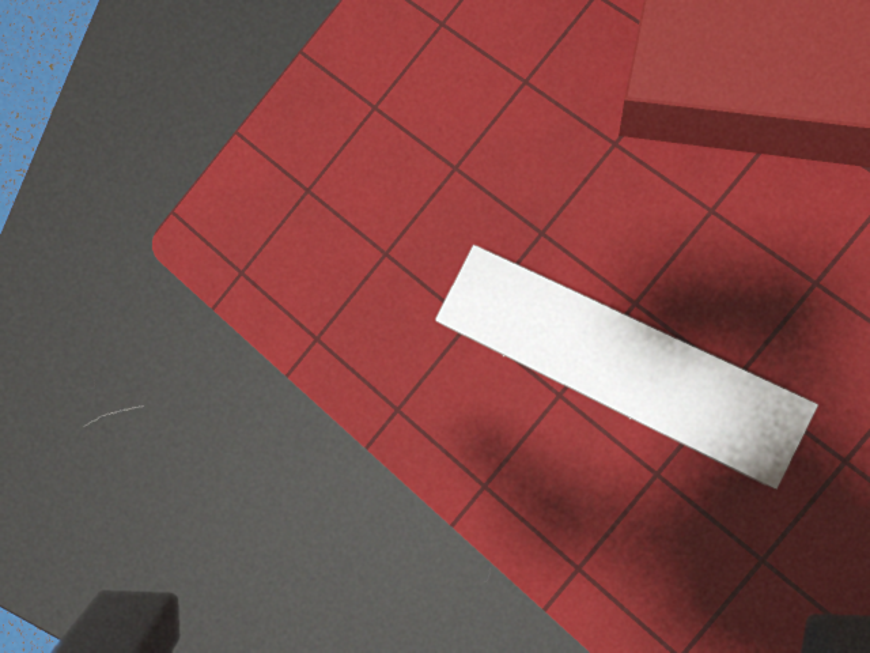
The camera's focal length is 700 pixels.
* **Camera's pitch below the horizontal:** 77°
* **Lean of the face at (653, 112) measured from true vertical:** 0°
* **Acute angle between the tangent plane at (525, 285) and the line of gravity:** 90°
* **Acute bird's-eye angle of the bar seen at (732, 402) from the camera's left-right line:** 27°
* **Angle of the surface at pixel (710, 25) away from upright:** 90°
